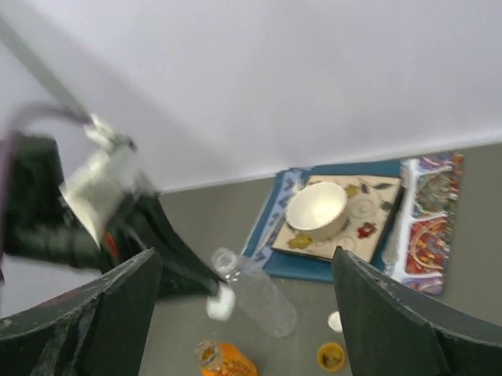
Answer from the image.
1. If the items were listed from top to bottom as they appear in the image, would the fork at x=276, y=227 come after the bottle at x=260, y=298?
a) yes b) no
b
2. Is the arm less likely to bump nearby things while moving the bottle at x=260, y=298 than while moving the white cap at x=221, y=304?
a) no b) yes
a
3. If a lidar swept both from the same distance, which of the bottle at x=260, y=298 or the white cap at x=221, y=304 would it hit with fewer beams?
a) the white cap b) the bottle
a
4. If you crop this photo from the top edge downward, is the fork at x=276, y=227 the last of the two to be cut away, compared with the bottle at x=260, y=298?
a) yes b) no
b
